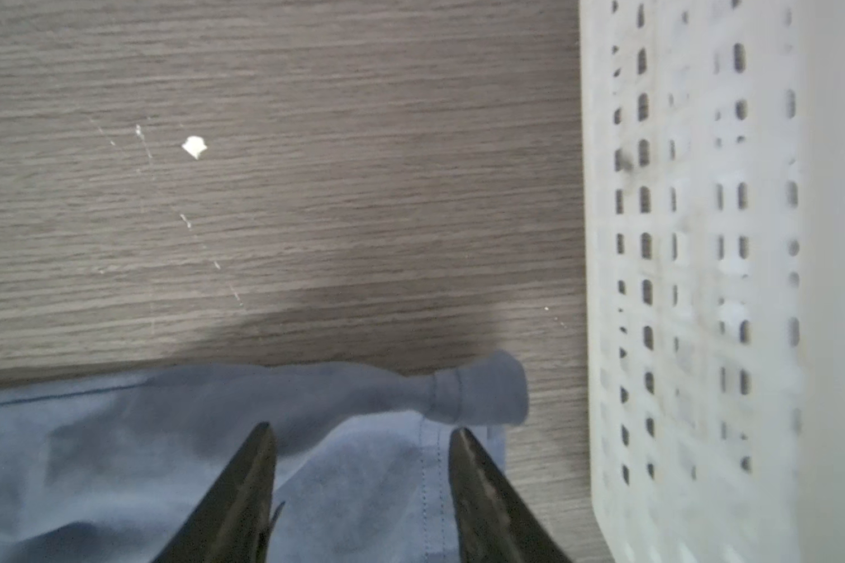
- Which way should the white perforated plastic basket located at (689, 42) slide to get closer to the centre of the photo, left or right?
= left
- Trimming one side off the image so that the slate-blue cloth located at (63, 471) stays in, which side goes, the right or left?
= right
